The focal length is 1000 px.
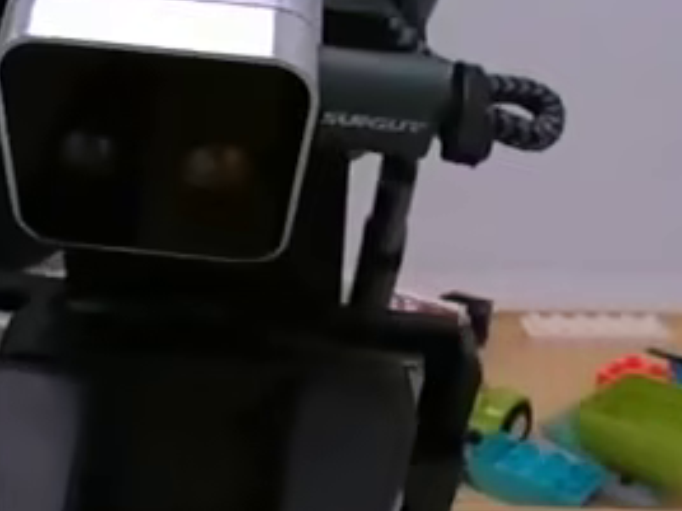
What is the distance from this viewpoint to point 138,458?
6.40 inches

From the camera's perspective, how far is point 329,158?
154mm

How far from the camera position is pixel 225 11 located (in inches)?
4.76

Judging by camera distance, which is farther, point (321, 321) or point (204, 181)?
point (321, 321)

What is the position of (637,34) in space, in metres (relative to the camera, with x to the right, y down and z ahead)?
(0.214, -0.159, 0.809)

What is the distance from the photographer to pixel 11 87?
12.1 cm

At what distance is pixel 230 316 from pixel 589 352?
0.570m

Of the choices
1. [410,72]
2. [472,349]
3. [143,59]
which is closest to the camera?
[143,59]

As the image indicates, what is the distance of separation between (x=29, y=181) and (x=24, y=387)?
37mm

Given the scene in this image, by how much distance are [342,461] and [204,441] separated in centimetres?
2.5

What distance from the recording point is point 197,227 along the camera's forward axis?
5.39 inches

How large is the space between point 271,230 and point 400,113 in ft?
0.077

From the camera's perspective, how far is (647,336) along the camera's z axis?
28.82 inches

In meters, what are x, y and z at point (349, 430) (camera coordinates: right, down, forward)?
(0.001, 0.028, 0.157)

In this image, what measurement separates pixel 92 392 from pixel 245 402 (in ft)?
0.082

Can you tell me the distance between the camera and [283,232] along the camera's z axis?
0.455ft

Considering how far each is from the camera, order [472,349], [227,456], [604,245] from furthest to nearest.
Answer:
[604,245]
[472,349]
[227,456]

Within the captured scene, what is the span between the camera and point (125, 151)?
0.128 metres

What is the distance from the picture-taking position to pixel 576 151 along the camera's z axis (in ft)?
2.736

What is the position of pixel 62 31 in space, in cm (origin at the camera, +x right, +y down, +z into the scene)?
(-3.2, -2.6, 11.6)

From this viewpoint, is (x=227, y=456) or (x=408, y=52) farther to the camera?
(x=227, y=456)

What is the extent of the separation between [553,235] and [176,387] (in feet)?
2.371
